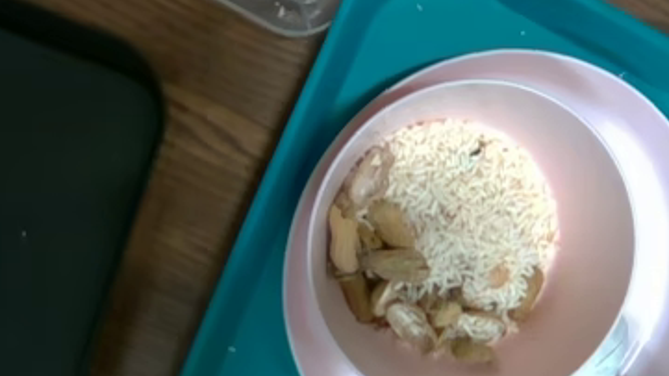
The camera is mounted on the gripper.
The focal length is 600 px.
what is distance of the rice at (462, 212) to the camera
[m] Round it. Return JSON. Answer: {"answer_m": 0.23}
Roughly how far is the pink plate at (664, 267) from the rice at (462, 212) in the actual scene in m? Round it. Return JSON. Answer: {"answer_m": 0.10}
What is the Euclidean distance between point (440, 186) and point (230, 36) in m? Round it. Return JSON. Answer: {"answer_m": 0.10}
